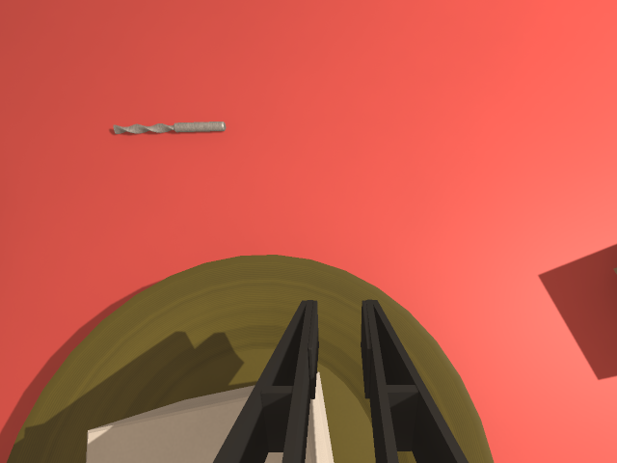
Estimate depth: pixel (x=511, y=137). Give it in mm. 168 mm
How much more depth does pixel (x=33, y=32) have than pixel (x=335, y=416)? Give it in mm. 95 mm
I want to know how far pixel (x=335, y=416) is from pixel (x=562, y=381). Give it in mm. 95 mm
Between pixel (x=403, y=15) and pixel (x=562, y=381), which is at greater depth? pixel (x=403, y=15)
